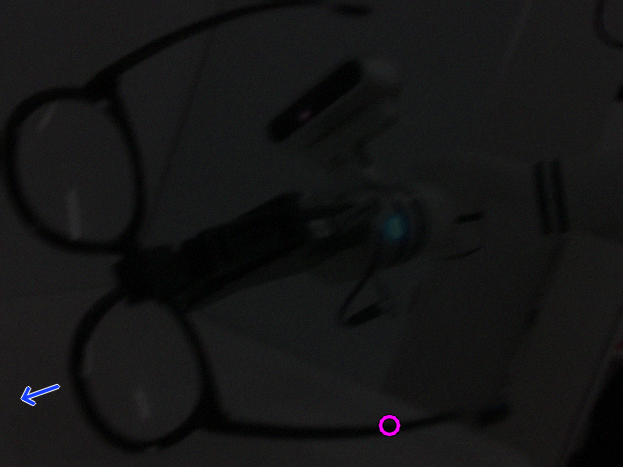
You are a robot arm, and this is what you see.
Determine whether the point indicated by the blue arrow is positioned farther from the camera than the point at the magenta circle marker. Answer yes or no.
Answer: No
